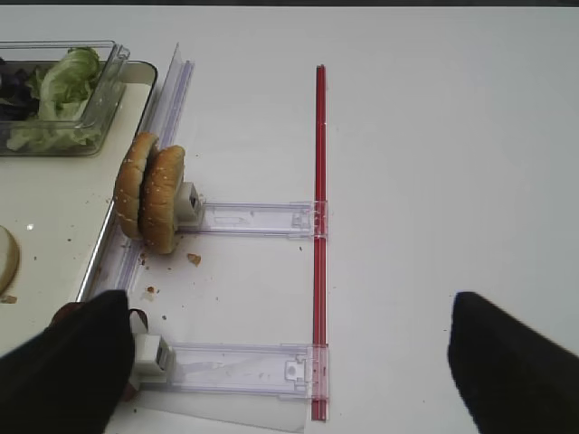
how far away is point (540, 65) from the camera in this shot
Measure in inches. around 20.3 in
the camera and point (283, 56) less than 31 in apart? yes
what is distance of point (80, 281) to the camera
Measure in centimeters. around 35.9 cm
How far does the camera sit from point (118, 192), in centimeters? around 32.6 cm
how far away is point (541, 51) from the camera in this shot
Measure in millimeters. around 530 mm
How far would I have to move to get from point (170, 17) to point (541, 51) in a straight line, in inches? around 18.4 in
